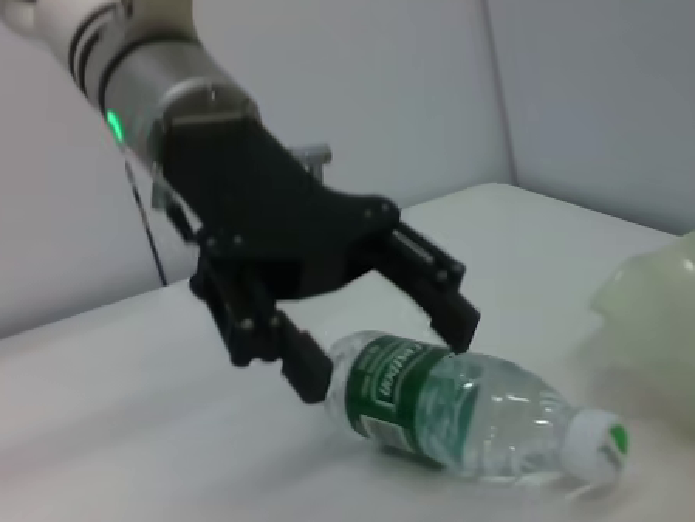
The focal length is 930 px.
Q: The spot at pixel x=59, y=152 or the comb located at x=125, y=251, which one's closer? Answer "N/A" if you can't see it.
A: N/A
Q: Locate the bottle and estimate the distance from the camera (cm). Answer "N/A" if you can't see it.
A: x=468, y=411, 45.5cm
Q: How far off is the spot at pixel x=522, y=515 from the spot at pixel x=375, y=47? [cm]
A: about 57.4cm
